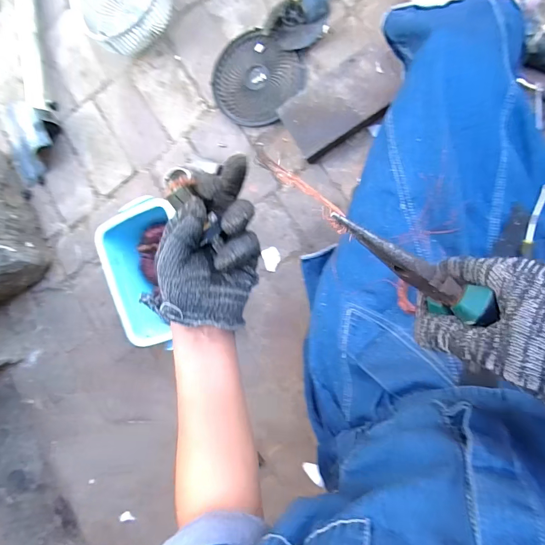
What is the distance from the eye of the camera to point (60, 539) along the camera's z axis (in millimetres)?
990

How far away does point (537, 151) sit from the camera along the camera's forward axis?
398 mm

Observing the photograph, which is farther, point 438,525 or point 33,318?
point 33,318

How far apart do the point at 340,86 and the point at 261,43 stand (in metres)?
0.219

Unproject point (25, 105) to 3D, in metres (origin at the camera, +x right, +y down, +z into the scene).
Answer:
(-0.600, -0.406, 0.873)

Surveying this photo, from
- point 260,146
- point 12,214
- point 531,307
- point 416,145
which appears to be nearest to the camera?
point 531,307

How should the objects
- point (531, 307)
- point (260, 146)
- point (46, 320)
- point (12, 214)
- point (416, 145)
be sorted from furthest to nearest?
point (46, 320) > point (12, 214) > point (260, 146) > point (416, 145) > point (531, 307)

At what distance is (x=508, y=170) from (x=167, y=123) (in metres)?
0.726

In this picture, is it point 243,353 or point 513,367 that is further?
point 243,353

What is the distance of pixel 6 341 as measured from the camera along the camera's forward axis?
98.9 centimetres

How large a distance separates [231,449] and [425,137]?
366 millimetres

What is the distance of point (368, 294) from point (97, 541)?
1090 mm

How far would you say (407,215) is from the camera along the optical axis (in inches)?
15.42

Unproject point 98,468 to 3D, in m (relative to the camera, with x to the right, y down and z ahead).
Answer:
(-0.469, 0.525, 0.968)

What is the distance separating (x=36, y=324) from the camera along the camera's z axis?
985mm

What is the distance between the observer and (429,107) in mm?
369

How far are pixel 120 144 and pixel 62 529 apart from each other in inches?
41.15

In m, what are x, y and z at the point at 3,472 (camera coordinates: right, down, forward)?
(-0.769, 0.572, 1.030)

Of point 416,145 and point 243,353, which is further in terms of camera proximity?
point 243,353

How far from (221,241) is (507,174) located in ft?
1.025

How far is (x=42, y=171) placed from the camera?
0.939m

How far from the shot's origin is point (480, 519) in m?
0.175

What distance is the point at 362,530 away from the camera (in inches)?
8.40
